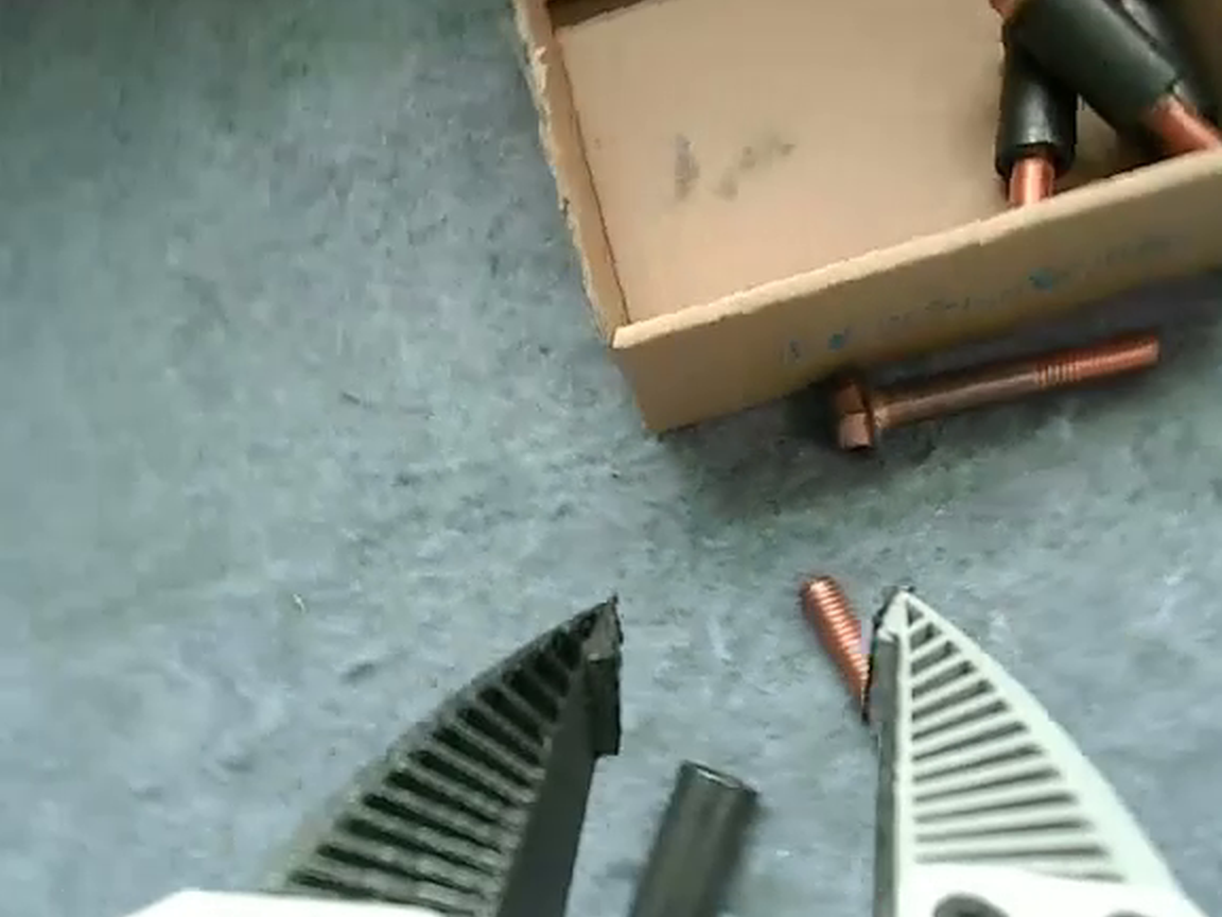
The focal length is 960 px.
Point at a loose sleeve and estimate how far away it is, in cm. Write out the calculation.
Pixel: (692, 858)
Opposite edges: (652, 845), (734, 875)
Span in the image = sqrt((734 - 652)^2 + (875 - 845)^2) = 87 px
Physical span: about 1.7 cm
Distance from the camera = focal length * physical span / span in the image = 960 * 1.7 / 87 = 18.8 cm
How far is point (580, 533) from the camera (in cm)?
22.9
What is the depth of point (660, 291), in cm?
24.1
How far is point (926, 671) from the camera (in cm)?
11.0
